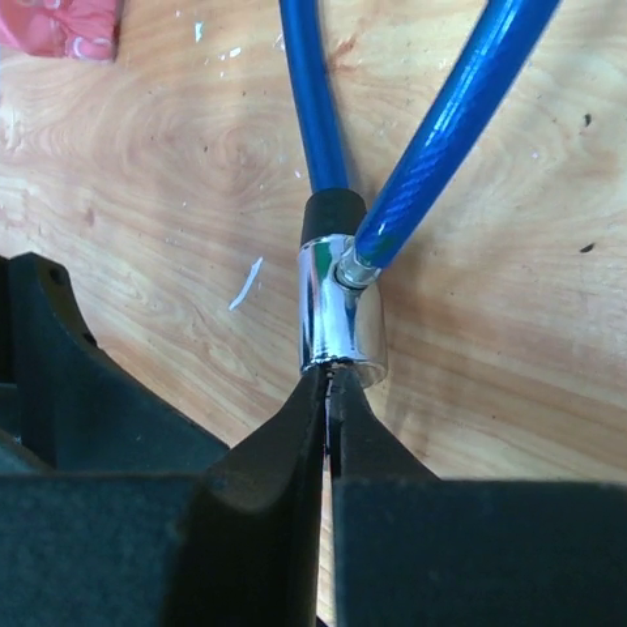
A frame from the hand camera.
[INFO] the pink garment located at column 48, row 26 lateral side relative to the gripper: left
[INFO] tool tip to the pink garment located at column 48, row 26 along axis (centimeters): 26
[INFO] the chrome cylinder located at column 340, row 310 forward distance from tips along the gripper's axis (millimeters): 16
